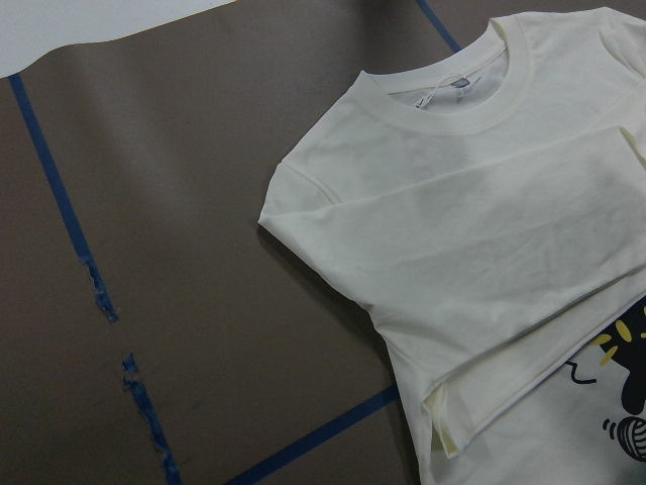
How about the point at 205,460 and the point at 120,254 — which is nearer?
the point at 205,460

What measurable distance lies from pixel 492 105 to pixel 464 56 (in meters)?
0.06

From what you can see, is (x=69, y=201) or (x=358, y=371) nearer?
(x=358, y=371)

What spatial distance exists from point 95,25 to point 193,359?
0.34 metres

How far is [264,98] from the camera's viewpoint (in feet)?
1.43

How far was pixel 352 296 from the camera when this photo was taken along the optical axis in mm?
367

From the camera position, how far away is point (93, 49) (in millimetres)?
440

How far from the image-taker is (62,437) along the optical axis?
0.32 m

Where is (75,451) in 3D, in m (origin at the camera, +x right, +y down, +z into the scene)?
(-0.168, 0.139, 0.316)

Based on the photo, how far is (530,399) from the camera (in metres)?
0.35

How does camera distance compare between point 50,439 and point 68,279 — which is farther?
point 68,279

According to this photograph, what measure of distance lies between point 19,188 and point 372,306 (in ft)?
0.99

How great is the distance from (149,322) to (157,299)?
0.73 inches

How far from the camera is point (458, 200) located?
0.41m

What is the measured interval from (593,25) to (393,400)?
1.501 feet

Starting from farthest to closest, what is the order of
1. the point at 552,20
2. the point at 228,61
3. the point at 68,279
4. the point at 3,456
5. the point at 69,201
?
the point at 552,20, the point at 228,61, the point at 69,201, the point at 68,279, the point at 3,456

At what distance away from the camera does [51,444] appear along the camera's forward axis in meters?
0.32

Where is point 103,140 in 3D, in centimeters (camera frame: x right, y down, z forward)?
(-19.0, -9.0, 40.6)

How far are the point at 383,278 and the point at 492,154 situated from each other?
0.16 metres

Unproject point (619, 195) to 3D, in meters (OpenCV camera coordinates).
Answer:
(0.269, -0.045, 0.426)

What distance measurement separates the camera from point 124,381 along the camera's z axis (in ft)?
1.10

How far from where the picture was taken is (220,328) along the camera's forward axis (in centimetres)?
35.5

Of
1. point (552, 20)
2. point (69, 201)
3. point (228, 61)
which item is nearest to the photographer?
point (69, 201)
